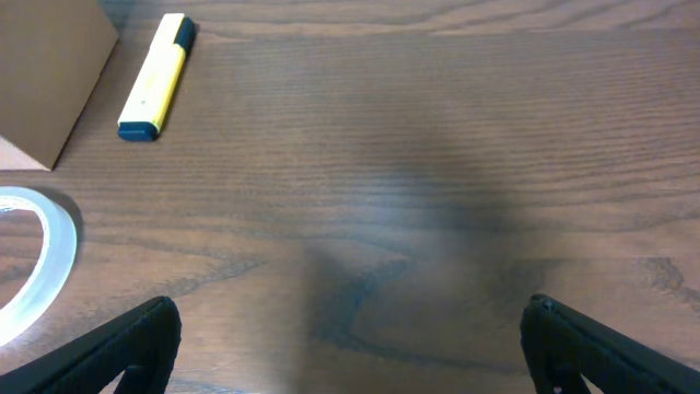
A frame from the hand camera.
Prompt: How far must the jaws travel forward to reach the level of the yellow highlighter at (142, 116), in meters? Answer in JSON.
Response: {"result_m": 0.16}

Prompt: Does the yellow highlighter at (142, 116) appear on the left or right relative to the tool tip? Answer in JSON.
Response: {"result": "left"}

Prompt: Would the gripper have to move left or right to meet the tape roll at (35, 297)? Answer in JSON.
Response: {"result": "left"}

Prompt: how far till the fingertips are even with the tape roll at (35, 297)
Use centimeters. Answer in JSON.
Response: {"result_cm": 7}

